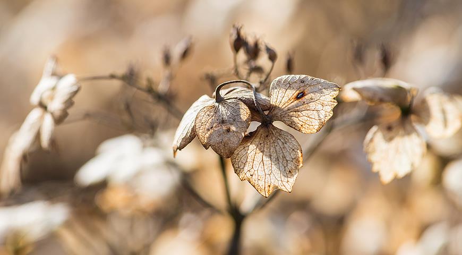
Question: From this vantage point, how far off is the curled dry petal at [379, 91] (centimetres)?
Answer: about 12.8 centimetres

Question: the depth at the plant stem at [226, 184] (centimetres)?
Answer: about 14.2 centimetres

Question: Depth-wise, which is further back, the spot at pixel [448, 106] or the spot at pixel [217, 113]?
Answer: the spot at pixel [448, 106]

